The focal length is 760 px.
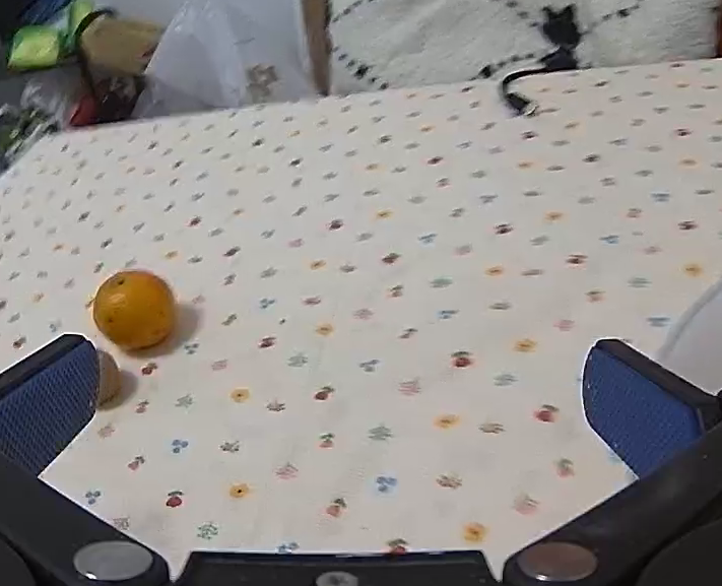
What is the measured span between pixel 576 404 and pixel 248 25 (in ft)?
4.736

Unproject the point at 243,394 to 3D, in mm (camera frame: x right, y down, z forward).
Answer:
(-46, 41, 300)

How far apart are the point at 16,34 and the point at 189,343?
64.86 inches

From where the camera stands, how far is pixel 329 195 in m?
0.399

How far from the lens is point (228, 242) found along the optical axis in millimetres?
386

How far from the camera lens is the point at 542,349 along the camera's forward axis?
0.927ft

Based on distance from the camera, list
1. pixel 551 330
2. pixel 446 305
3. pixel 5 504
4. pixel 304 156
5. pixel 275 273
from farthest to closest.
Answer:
pixel 304 156 > pixel 275 273 > pixel 446 305 > pixel 551 330 > pixel 5 504

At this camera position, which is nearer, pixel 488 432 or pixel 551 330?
pixel 488 432

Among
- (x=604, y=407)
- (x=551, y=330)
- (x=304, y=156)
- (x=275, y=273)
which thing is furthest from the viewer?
(x=304, y=156)

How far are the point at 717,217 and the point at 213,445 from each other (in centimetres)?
23.2

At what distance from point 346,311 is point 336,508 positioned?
10.1cm

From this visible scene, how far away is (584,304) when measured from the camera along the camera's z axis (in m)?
0.294

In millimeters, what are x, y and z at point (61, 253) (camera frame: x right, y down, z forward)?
(-172, -19, 416)

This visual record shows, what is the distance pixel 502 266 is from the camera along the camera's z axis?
1.060ft

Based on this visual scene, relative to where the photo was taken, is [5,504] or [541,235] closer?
[5,504]

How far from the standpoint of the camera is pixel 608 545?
0.064m

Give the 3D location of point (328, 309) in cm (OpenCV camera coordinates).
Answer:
(-1.4, 0.7, 32.9)

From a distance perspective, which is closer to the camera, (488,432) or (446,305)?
(488,432)

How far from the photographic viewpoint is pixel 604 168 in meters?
0.360

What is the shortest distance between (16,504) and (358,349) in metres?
0.241

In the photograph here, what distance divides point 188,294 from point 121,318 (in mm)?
48

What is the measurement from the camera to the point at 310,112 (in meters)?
0.483

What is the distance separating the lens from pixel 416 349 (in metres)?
0.298
